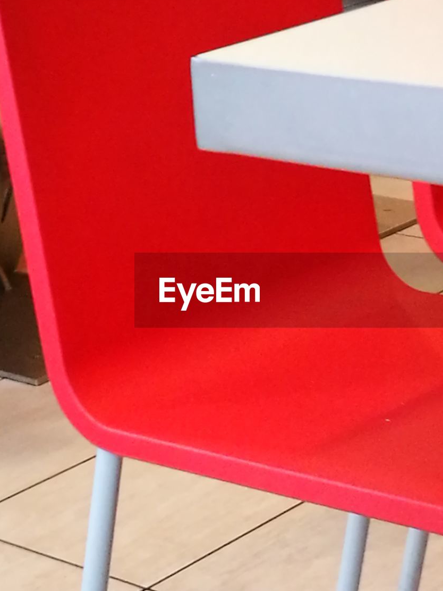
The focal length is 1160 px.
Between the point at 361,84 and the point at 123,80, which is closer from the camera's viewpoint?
the point at 361,84

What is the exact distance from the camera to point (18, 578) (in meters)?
1.37

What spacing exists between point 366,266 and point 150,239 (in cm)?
24

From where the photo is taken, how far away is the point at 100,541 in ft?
2.58

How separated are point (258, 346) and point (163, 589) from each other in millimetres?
557

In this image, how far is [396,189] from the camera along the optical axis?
286 cm

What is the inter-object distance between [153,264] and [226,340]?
0.28 feet

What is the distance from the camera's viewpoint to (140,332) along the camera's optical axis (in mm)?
857

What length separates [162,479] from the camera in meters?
1.60

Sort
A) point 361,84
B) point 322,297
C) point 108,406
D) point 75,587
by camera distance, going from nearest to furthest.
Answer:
point 361,84, point 108,406, point 322,297, point 75,587

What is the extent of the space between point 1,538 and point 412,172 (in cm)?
113

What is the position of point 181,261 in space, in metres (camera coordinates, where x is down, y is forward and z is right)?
(-0.03, 0.89, -0.03)

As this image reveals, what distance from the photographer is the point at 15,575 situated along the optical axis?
4.53 feet

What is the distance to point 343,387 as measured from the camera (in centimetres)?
81

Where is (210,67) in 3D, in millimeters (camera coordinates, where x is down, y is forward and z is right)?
(-96, 490, -5)

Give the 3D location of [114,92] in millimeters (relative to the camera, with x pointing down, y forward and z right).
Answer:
(-143, 816, -75)

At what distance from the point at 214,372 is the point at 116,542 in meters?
0.66

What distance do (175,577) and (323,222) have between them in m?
0.55

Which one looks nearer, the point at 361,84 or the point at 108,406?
the point at 361,84

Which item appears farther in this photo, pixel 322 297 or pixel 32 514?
pixel 32 514

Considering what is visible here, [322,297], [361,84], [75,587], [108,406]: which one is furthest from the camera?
[75,587]

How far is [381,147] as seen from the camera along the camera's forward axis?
1.49 ft

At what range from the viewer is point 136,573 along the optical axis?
138cm
